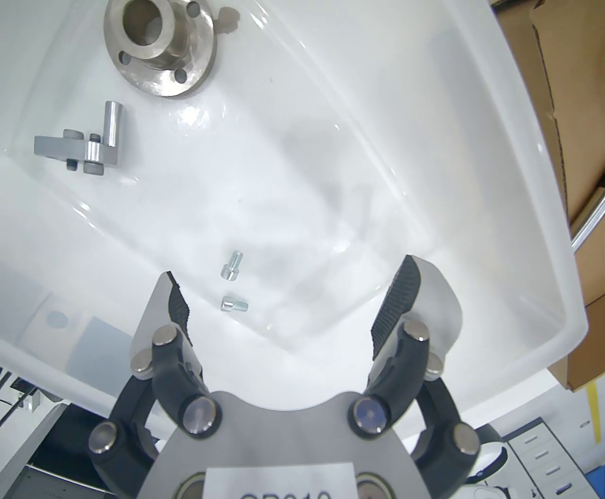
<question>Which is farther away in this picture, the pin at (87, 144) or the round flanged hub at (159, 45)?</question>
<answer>The pin lies farther out.</answer>
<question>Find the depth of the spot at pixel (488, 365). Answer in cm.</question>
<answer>It's roughly 26.7 centimeters from the lens.</answer>
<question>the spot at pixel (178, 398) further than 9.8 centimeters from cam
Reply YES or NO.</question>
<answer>NO</answer>
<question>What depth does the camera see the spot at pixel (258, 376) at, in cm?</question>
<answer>24.7 centimeters, roughly.</answer>
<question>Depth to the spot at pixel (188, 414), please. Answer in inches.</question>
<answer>2.2 inches or so.</answer>
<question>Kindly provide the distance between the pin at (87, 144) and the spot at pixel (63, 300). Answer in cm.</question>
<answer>approx 14.5 centimeters</answer>
